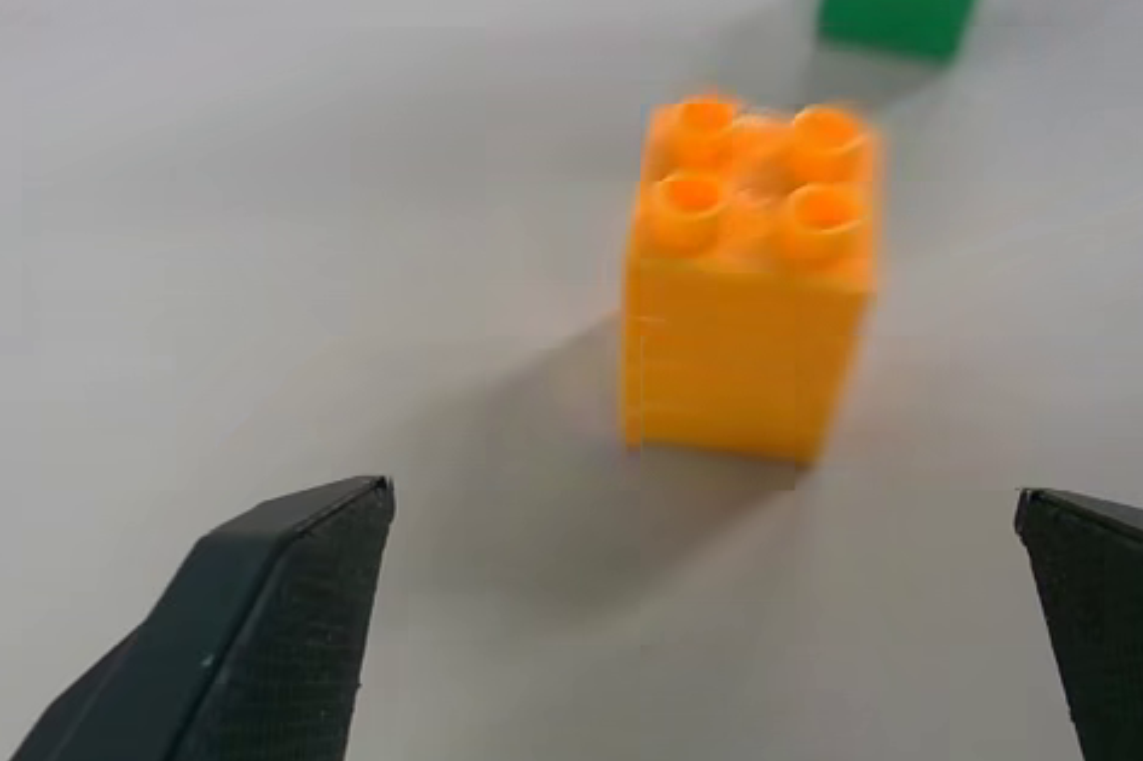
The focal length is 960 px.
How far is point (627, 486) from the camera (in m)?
0.141
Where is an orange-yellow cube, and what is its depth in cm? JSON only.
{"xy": [750, 264], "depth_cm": 11.7}
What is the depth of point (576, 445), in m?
0.146
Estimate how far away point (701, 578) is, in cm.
13.2
